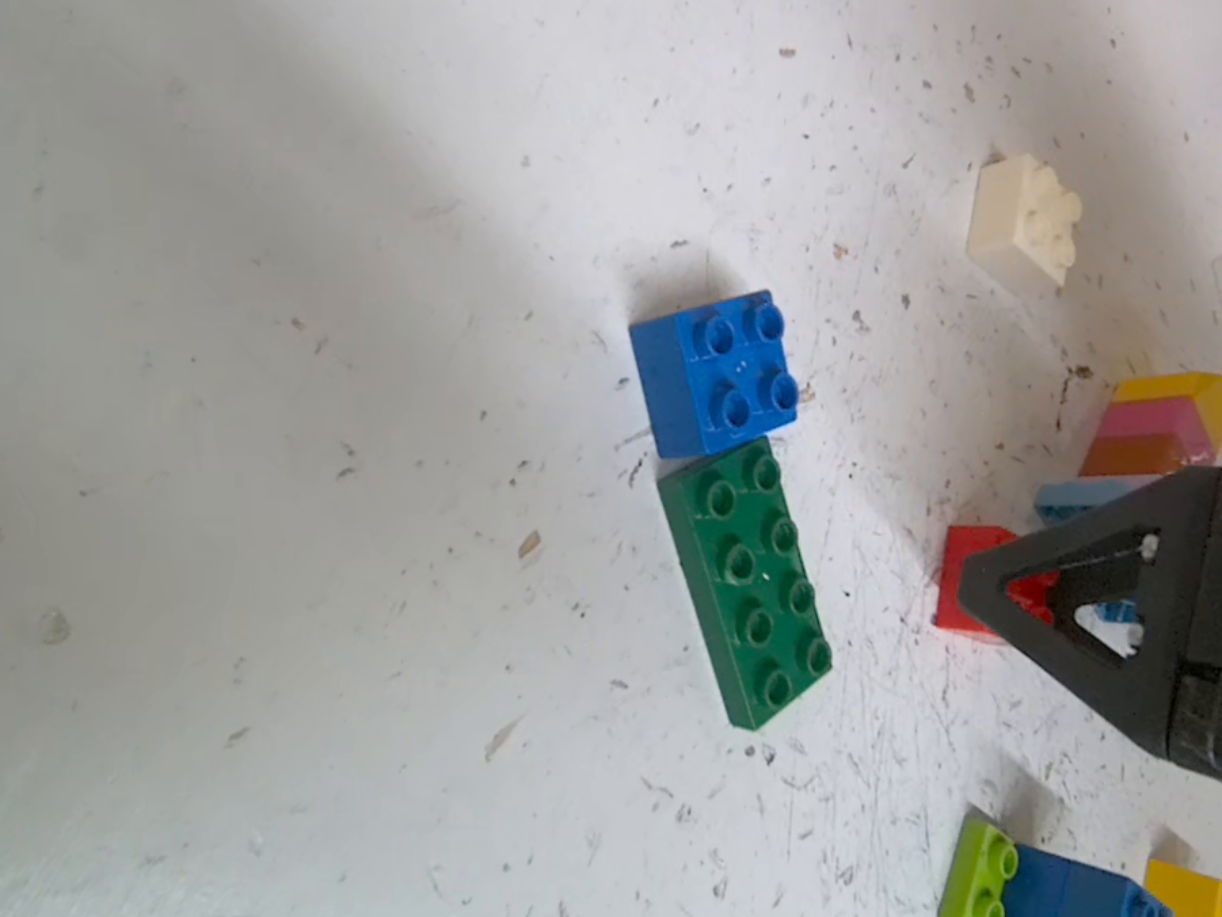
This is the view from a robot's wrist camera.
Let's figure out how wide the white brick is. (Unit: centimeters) 3.5
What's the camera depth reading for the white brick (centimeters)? 29.6
